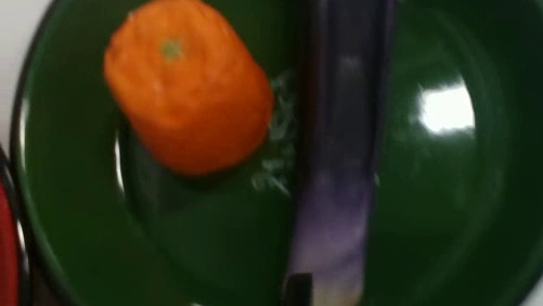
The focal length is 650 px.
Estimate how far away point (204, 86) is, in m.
0.236
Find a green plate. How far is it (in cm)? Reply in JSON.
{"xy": [163, 259], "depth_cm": 26.2}
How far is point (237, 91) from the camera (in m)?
0.243
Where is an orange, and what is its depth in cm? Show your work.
Location: (189, 86)
Edges: (137, 9), (239, 161)
Span in the image = sqrt((239 - 137)^2 + (161 - 9)^2) = 183 px
Real span: about 6.9 cm
Distance from the camera = focal length * real span / span in the image = 650 * 6.9 / 183 = 24.5 cm
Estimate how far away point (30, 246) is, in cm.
24.4
